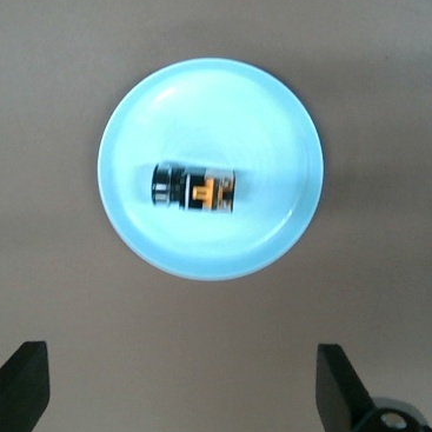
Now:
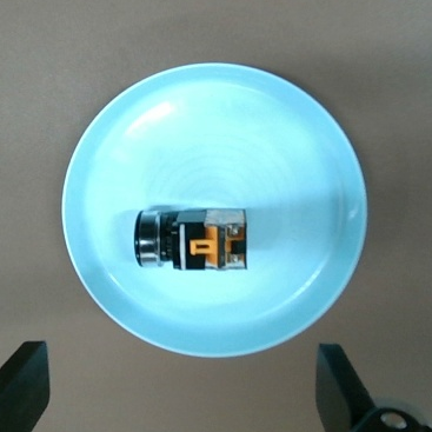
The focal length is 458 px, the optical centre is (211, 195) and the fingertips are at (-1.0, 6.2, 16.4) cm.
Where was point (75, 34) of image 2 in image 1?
[118, 26]
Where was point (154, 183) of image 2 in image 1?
[168, 144]
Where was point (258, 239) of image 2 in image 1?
[242, 192]
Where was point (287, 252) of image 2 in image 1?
[263, 204]
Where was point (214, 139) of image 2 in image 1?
[216, 115]
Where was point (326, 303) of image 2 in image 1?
[288, 244]
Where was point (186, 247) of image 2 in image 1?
[189, 192]
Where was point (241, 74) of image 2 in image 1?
[241, 69]
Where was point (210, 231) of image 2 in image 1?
[208, 182]
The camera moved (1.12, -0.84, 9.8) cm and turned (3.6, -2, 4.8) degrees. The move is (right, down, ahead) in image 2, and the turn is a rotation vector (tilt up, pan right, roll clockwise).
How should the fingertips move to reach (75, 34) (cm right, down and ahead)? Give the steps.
Same point in image 1: (118, 26)
Lens distortion: small
Without the rotation = (118, 26) rotated by (-3.6, 2, -4.8) degrees = (124, 66)
Parallax in x = 124 − 75 = 49 px
Pixels from centre = 124 − 211 = -87 px
Depth = (focal length × move right − pixels from centre × move ahead) / parallax = (458 × 1.12 − (-87) × 9.8) / 49 = (512.96 − (-852.6)) / 49 = 1365.56 / 49 = 27.9 cm
Right of the camera = (x − centre x) × depth / focal length = (75 − 211) × 27.9 / 458 = -8.3 cm
Down from the camera = (y − centre y) × depth / focal length = (34 − 195) × 27.9 / 458 = -9.8 cm
Offset = (right, down, depth) − fingertips = (-8.3, -9.8, 27.9) − (-1.0, 6.2, 16.4) = (-7.3, -16.0, 11.5) cm
Is that point where the fingertips would close? no
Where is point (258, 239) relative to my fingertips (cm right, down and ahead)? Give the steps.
Same point in image 1: (242, 192)
Lens distortion: small
Without the rotation = (242, 192) rotated by (-3.6, 2, -4.8) degrees = (259, 218)
Parallax in y = 218 − 239 = -21 px
Pixels from centre = 218 − 195 = 23 px
Depth = (focal length × move down − pixels from centre × move ahead) / parallax = (458 × (-0.84) − 23 × 9.8) / (-21) = (-384.72 − 225.4) / (-21) = -610.12 / (-21) = 29.1 cm
Right of the camera = (x − centre x) × depth / focal length = (258 − 211) × 29.1 / 458 = 3.0 cm
Down from the camera = (y − centre y) × depth / focal length = (239 − 195) × 29.1 / 458 = 2.8 cm
Offset = (right, down, depth) − fingertips = (3.0, 2.8, 29.1) − (-1.0, 6.2, 16.4) = (4.0, -3.4, 12.7) cm
Is that point where the fingertips would close? no
